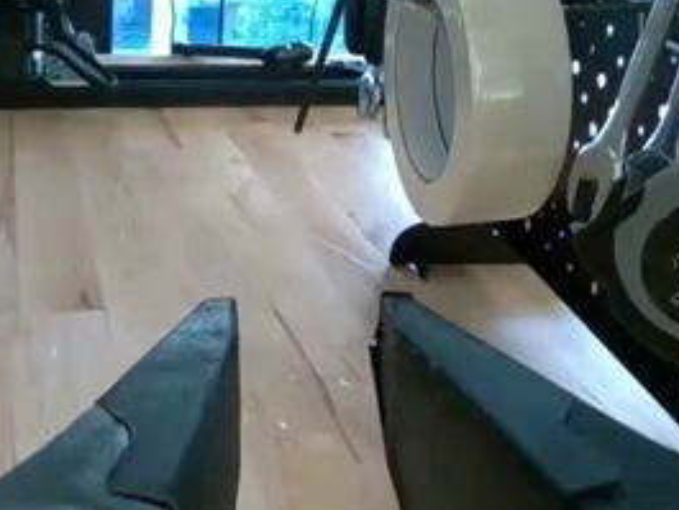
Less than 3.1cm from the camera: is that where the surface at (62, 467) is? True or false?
false
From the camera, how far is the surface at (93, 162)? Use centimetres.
It's about 60.4cm away.
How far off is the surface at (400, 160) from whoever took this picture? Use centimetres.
Roughly 38.4cm.
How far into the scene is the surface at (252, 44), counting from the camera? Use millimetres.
Depth: 882mm.
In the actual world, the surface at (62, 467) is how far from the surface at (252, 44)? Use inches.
That's roughly 33.8in.
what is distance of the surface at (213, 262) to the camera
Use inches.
19.3in or so.
